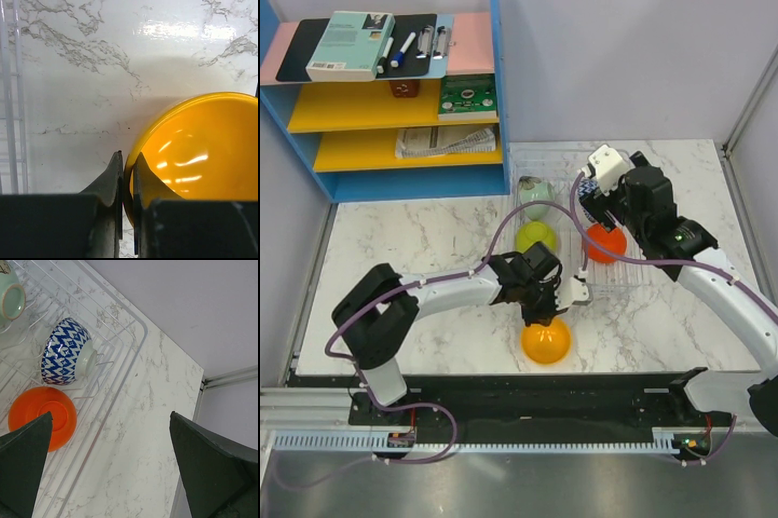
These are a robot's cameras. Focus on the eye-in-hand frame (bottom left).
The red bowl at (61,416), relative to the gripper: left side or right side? left
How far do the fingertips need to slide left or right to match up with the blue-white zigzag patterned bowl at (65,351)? left 6.5 cm
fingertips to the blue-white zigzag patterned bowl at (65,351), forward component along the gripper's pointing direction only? about 15.8 cm
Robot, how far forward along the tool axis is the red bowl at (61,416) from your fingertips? about 9.7 cm
